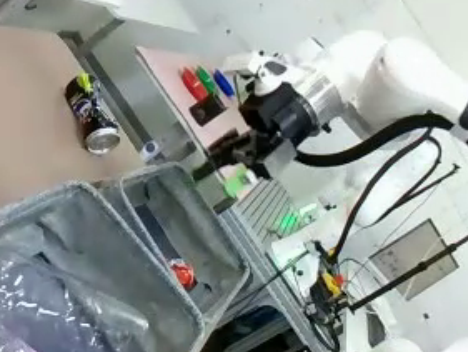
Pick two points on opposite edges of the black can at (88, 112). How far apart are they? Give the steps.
Real size ≈ 13.1 cm
Edge pixels: (73, 81), (108, 151)
Size in pixels = √((108 − 73)² + (151 − 81)²) = 78 px
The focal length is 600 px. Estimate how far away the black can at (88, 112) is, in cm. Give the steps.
Depth = focal length × real size ÷ size in pixels = 600 × 13.1 ÷ 78 = 100.8 cm
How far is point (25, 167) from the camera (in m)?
0.76
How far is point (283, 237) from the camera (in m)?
2.12
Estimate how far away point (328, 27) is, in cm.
280.3
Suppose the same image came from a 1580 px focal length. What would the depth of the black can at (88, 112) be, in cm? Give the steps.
Depth = focal length × real size ÷ size in pixels = 1580 × 13.1 ÷ 78 = 265.4 cm
